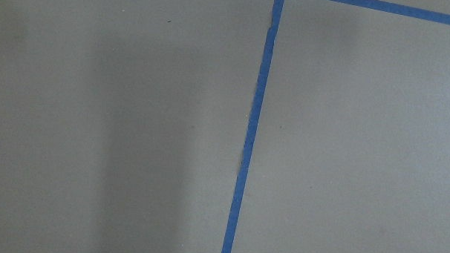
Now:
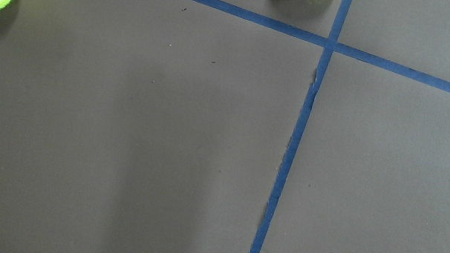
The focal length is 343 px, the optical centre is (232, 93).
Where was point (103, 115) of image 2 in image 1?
[70, 90]
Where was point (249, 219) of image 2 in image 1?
[228, 168]
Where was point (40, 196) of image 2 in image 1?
[24, 178]
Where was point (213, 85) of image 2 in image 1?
[172, 44]
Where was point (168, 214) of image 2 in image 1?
[150, 175]
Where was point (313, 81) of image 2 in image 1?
[270, 25]
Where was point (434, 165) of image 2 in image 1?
[398, 89]
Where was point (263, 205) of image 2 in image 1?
[239, 152]
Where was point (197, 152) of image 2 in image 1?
[167, 112]
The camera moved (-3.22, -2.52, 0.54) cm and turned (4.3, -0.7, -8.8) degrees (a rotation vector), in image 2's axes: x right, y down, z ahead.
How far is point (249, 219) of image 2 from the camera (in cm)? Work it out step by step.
Same point in image 1: (228, 168)
Lens distortion: small
Without the rotation = (228, 168) rotated by (-4.3, 0.7, 8.8) degrees = (218, 194)
Disparity in x = 218 - 249 = -31 px
Pixels from centre = 218 - 232 = -14 px
Depth = (focal length * move right - pixels from centre * move ahead) / disparity = (343 * (-3.22) - (-14) * 0.54) / (-31) = (-1104.46 - (-7.56)) / (-31) = -1096.9 / (-31) = 35.4 cm
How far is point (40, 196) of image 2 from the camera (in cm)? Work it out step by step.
Same point in image 1: (24, 178)
Lens distortion: small
Without the rotation = (24, 178) rotated by (-4.3, 0.7, 8.8) degrees = (13, 172)
Disparity in x = 13 - 40 = -27 px
Pixels from centre = 13 - 232 = -219 px
Depth = (focal length * move right - pixels from centre * move ahead) / disparity = (343 * (-3.22) - (-219) * 0.54) / (-27) = (-1104.46 - (-118.26)) / (-27) = -986.2 / (-27) = 36.5 cm
